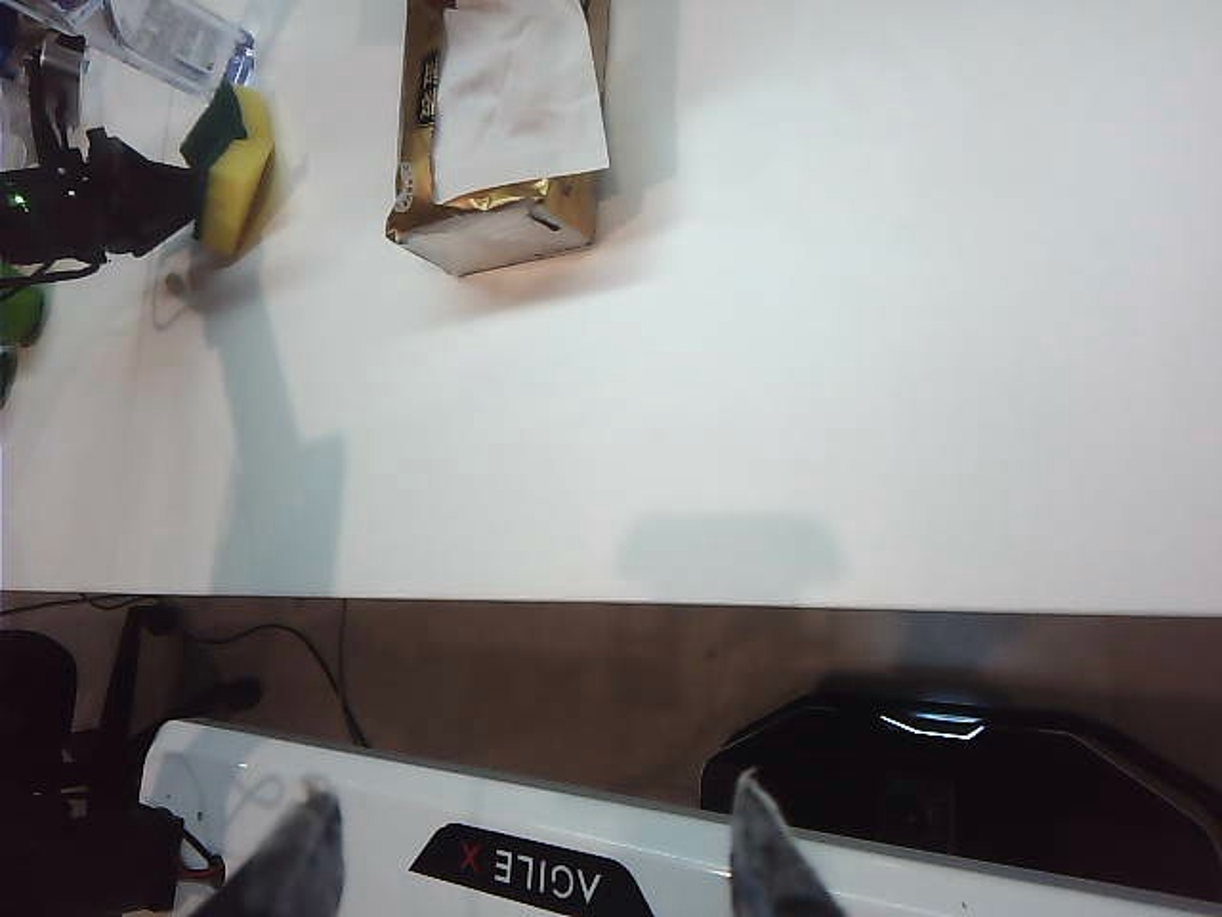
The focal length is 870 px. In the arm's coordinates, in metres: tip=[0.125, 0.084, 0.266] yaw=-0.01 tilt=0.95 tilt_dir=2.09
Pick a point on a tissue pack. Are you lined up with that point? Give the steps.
Tissue pack: at (541, 218)
Spot straight below the gripper: (1191, 687)
Error right in the picture ~ -0.186 m
Error up in the picture ~ 0.216 m
Picture right, in the arm's axes = (cos(yaw), sin(yaw)) = (cos(-0.01), sin(-0.01)) = (1.000, -0.010)
Picture up, in the arm's axes = (-sin(yaw), cos(yaw)) = (0.010, 1.000)
Move = error right * picture right + error up * picture up = -0.186 * (1.000, -0.010) + 0.216 * (0.010, 1.000) = (-0.184, 0.218) m
Goal = tip + move = (0.125, 0.084) + (-0.184, 0.218) = (-0.059, 0.302) m
Length of the move = sqrt((-0.184)**2 + 0.218**2) = 0.285 m
Lined up (within 0.02 m)? 0.285 >= 0.02, so no
